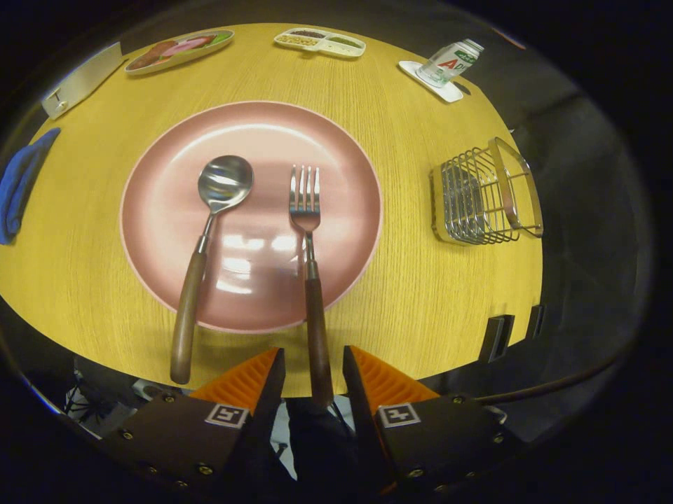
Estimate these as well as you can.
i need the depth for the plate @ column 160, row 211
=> Around 5 inches.
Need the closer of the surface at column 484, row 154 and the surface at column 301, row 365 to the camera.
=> The surface at column 301, row 365.
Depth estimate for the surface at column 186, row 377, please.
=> Around 4 inches.
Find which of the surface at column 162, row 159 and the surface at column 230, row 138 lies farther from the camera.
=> The surface at column 230, row 138.
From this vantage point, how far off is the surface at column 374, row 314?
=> Around 8 inches.
